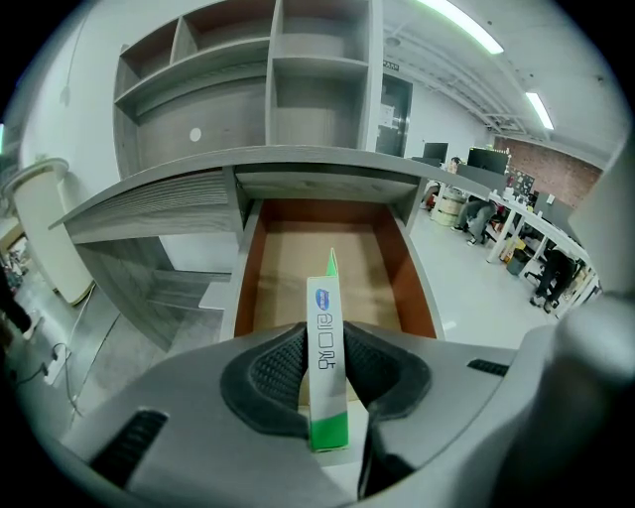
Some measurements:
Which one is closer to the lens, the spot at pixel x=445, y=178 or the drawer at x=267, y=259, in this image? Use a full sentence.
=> Weighing the spot at pixel x=445, y=178 against the drawer at x=267, y=259 for camera distance, the nearer is the spot at pixel x=445, y=178.
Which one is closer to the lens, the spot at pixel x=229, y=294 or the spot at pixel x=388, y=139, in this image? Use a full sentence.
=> Weighing the spot at pixel x=229, y=294 against the spot at pixel x=388, y=139 for camera distance, the nearer is the spot at pixel x=229, y=294.
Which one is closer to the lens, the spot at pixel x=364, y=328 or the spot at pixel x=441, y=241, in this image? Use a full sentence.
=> Weighing the spot at pixel x=364, y=328 against the spot at pixel x=441, y=241 for camera distance, the nearer is the spot at pixel x=364, y=328.
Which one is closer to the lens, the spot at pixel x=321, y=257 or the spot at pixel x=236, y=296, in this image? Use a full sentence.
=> Weighing the spot at pixel x=321, y=257 against the spot at pixel x=236, y=296 for camera distance, the nearer is the spot at pixel x=236, y=296.
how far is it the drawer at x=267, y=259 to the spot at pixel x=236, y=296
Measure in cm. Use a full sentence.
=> Between the drawer at x=267, y=259 and the spot at pixel x=236, y=296, the distance is 8.8 cm.
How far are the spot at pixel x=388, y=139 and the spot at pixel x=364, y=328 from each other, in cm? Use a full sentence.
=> The segment joining the spot at pixel x=388, y=139 and the spot at pixel x=364, y=328 has a length of 377.3 cm.
